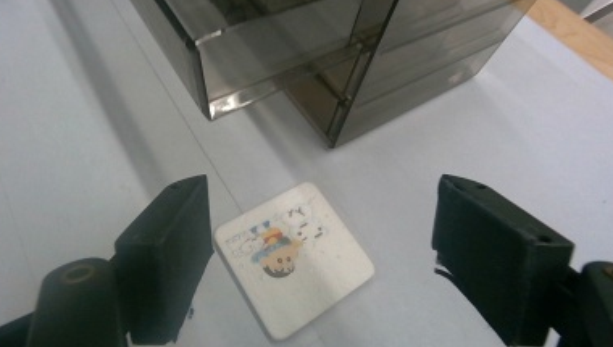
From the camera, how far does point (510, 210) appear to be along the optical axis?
8.0 cm

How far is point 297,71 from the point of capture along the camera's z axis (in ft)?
0.429

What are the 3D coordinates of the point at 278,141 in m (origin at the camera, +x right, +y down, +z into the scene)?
(-0.016, -0.018, 0.200)

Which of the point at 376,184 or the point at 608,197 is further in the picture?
the point at 608,197

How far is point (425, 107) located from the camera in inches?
9.11

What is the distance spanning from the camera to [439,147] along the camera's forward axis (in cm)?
21.7

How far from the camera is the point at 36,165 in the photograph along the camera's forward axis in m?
0.170

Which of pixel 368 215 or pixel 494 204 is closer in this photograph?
pixel 494 204

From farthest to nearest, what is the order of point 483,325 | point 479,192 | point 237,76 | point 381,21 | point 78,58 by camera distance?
point 78,58
point 483,325
point 381,21
point 237,76
point 479,192

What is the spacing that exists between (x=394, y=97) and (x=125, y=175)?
14.7 centimetres

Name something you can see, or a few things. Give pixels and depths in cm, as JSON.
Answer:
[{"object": "printed card", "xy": [296, 257], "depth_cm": 16.1}, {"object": "smoky drawer box", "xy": [337, 58], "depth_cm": 14.2}, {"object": "tabletop", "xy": [29, 147], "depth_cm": 17.4}]

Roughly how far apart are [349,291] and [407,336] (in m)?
0.033

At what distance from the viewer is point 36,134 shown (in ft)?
0.584

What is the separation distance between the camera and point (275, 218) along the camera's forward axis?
169 mm

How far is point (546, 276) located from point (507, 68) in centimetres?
24.3

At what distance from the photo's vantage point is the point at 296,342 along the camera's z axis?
149mm

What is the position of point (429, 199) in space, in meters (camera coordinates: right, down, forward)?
(0.068, 0.014, 0.197)

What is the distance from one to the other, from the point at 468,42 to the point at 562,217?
0.373ft
